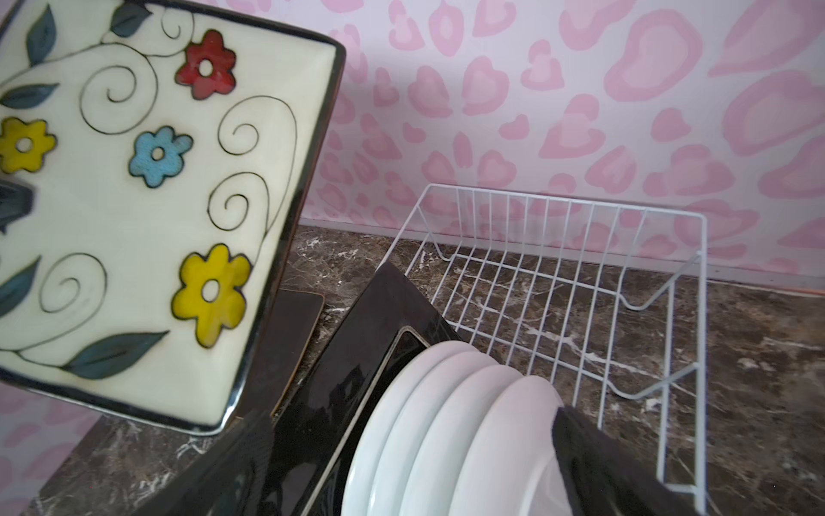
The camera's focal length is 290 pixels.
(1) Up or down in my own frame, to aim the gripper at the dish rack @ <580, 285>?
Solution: In gripper coordinates, the vertical direction toward the dish rack @ <580, 285> is down.
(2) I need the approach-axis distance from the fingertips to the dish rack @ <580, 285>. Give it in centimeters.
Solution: Around 29.5 centimeters to go.
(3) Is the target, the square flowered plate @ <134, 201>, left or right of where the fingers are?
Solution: Should be left.
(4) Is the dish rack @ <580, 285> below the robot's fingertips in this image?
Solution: No.
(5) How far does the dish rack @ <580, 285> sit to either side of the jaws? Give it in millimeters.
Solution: Should be 243 millimeters to the right.
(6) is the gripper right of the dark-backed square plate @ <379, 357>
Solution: yes
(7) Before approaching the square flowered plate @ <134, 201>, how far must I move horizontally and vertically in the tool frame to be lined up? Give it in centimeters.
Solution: Aligning the claw with the square flowered plate @ <134, 201> in the gripper frame takes 16.3 centimeters to the left and 4.1 centimeters up.
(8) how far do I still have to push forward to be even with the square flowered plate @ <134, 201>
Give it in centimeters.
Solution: Approximately 10.1 centimeters.
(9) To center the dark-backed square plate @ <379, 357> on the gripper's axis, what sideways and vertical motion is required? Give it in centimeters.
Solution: You'd move 2.4 centimeters to the left and 7.1 centimeters down.
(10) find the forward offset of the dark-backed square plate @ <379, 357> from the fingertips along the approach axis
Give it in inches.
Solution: 4.0 inches.
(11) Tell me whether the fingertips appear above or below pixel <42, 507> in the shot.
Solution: In the shot, the fingertips are above pixel <42, 507>.
